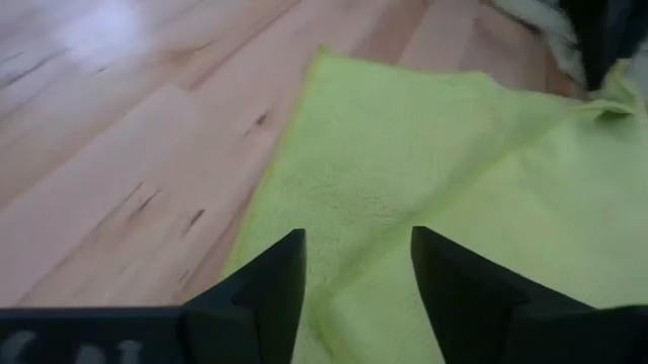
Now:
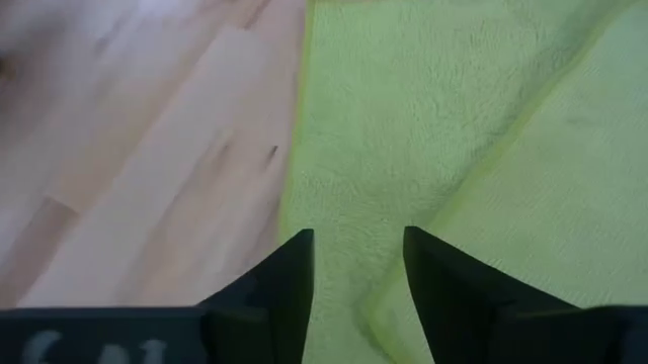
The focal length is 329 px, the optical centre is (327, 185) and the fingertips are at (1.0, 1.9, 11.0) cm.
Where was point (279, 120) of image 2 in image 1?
[211, 183]
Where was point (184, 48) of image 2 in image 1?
[116, 97]
